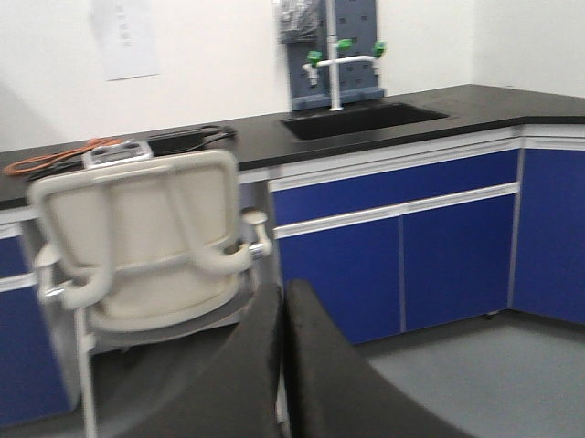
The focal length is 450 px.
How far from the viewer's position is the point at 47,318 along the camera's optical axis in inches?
49.57

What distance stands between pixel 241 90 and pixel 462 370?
131.2 cm

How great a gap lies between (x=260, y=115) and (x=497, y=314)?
1213 millimetres

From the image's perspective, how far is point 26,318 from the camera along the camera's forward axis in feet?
4.062

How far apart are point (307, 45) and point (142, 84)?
2.212ft

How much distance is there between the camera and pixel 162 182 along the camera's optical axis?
0.957 m

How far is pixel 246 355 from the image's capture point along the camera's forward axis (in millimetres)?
81

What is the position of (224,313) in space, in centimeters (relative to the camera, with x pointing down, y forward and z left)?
(30.5, 119.3, 15.1)

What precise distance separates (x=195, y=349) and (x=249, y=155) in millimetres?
855

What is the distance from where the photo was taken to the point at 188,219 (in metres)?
1.014

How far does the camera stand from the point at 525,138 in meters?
1.380

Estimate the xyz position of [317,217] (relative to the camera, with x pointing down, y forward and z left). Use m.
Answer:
(0.057, 1.329, -0.107)

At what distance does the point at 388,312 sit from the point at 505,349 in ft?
1.340

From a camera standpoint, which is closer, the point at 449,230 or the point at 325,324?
the point at 325,324

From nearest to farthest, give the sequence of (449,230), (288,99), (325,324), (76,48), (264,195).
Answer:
(325,324) < (264,195) < (449,230) < (76,48) < (288,99)

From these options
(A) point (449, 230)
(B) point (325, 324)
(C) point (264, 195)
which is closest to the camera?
(B) point (325, 324)

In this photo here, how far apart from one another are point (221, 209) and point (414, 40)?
1.336 meters

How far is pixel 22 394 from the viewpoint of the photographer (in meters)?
1.302

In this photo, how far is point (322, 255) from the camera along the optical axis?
1.374 meters

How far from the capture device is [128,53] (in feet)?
5.679

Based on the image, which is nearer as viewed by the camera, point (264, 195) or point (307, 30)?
point (264, 195)

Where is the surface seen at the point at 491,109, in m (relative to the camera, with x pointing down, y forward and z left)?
(-0.285, 1.465, -0.676)

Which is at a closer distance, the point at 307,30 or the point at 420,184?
the point at 420,184
